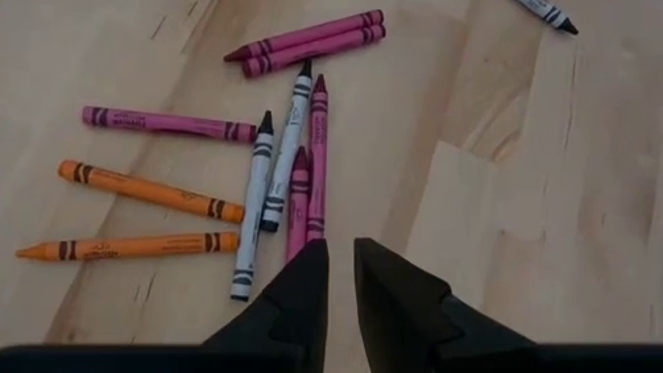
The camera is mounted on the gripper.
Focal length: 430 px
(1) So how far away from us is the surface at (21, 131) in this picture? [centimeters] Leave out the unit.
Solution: 18.6
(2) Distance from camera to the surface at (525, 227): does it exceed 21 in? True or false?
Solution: False.
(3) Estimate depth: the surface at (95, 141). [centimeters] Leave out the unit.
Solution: 19.3
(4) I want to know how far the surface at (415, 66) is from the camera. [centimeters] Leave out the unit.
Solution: 24.4
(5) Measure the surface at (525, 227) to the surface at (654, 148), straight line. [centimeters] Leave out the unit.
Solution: 10.9
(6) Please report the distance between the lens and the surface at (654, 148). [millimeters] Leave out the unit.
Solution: 271
